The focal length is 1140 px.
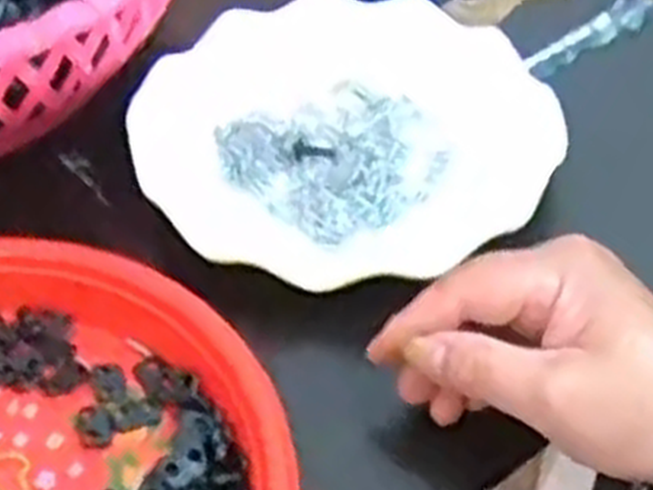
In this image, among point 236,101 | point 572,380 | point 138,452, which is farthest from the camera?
point 236,101

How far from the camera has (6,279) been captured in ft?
1.52

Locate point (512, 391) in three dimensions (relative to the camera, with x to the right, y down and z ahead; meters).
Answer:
(0.063, 0.049, 0.385)

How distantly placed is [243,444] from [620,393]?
0.13m

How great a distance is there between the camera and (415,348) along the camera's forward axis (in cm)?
40.7

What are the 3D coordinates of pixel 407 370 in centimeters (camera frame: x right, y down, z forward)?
(3.0, 4.5, 41.6)

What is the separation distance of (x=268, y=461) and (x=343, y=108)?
0.20m

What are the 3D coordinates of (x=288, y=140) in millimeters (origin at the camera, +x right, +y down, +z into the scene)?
(-17, -48, 521)

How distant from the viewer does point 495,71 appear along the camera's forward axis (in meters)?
0.54

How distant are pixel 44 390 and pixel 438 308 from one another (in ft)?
0.51

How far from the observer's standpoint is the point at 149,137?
0.51 meters

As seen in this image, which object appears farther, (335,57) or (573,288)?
(335,57)

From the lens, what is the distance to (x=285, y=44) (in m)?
0.56

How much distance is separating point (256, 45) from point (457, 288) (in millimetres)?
204

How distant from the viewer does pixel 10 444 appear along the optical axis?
0.42 m

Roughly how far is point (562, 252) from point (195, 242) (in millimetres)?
155

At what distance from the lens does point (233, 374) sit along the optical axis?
0.42 metres

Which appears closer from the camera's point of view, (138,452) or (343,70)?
(138,452)

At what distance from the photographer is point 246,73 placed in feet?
1.79

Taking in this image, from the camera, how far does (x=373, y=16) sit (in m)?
0.56

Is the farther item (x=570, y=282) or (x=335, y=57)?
(x=335, y=57)

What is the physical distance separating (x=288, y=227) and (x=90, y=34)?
114 mm

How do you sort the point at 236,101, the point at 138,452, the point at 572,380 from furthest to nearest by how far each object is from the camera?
the point at 236,101
the point at 138,452
the point at 572,380
